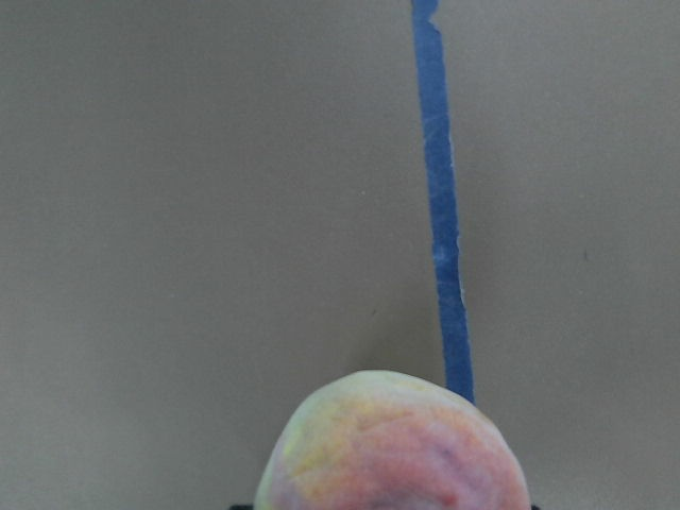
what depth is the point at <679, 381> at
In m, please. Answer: 0.18 m
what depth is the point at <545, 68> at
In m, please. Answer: 0.18 m
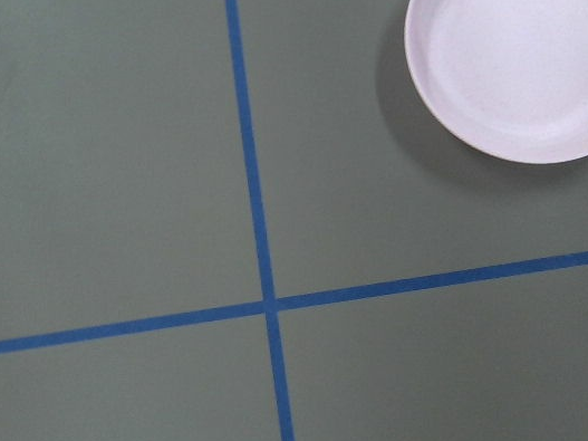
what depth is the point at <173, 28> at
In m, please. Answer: 0.44 m
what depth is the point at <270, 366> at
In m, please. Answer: 0.41 m
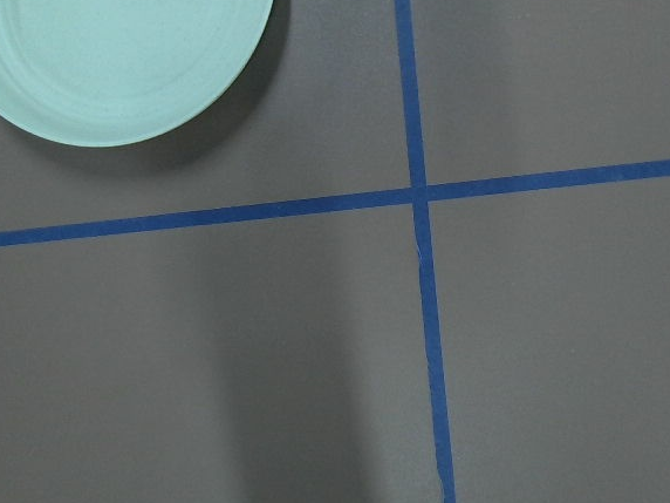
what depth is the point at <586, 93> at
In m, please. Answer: 0.34 m
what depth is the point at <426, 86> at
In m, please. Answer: 0.35 m
